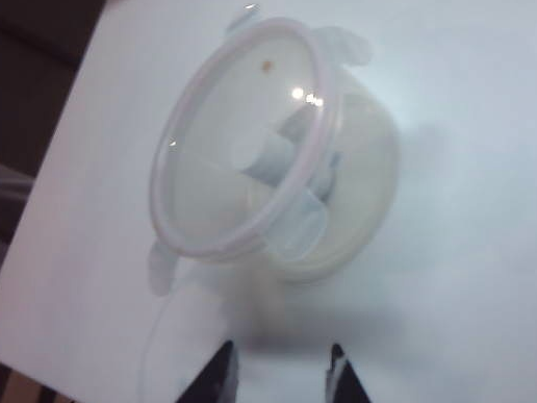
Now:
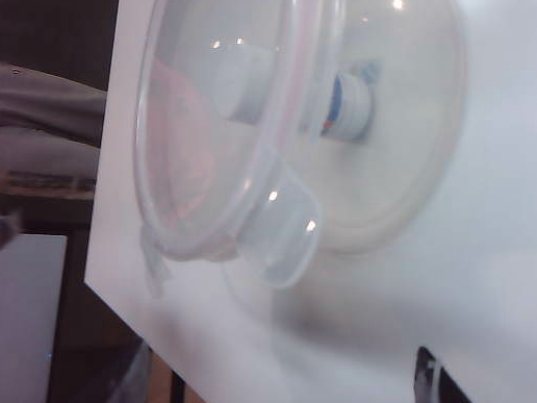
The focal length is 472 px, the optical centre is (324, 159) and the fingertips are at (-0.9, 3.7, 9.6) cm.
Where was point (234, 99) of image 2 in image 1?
[251, 158]
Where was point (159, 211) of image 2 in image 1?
[176, 228]
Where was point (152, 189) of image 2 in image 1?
[168, 210]
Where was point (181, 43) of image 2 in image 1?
[200, 119]
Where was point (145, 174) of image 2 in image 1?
[159, 198]
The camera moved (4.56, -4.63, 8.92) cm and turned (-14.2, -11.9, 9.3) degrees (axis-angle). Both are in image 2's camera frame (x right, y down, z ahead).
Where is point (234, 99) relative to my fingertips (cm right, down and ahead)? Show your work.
In image 1: (251, 158)
Lens distortion: small
With the camera's turn undone = (251, 158) rotated by (14.2, 11.9, -9.3) degrees = (340, 43)
Shift in x = 340 - 234 = 106 px
Pixels from centre = 340 - 324 = 16 px
Depth = (focal length · move right - pixels from centre · move ahead) / shift = (472 · 4.56 - 16 · 8.92) / 106 = (2152.32 - 142.72) / 106 = 2009.6 / 106 = 19.0 cm
Right of the camera = (x - centre x) · depth / focal length = (234 - 324) · 19.0 / 472 = -3.6 cm
Down from the camera = (y - centre y) · depth / focal length = (99 - 159) · 19.0 / 472 = -2.4 cm
Offset = (right, down, depth) - fingertips = (-3.6, -2.4, 19.0) - (-0.9, 3.7, 9.6) = (-2.7, -6.1, 9.4) cm
Between the fingers? no
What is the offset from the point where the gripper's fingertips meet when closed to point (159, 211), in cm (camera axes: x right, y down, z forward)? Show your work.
In image 1: (176, 228)
Lens distortion: small
With the camera's turn undone = (176, 228) rotated by (14.2, 11.9, -9.3) degrees = (282, 124)
Shift in x = 282 - 159 = 123 px
Pixels from centre = 282 - 324 = -42 px
Depth = (focal length · move right - pixels from centre · move ahead) / shift = (472 · 4.56 - (-42) · 8.92) / 123 = (2152.32 - (-374.64)) / 123 = 2526.96 / 123 = 20.5 cm
Right of the camera = (x - centre x) · depth / focal length = (159 - 324) · 20.5 / 472 = -7.2 cm
Down from the camera = (y - centre y) · depth / focal length = (211 - 159) · 20.5 / 472 = 2.3 cm
Offset = (right, down, depth) - fingertips = (-7.2, 2.3, 20.5) - (-0.9, 3.7, 9.6) = (-6.3, -1.4, 10.9) cm
Between the fingers? no
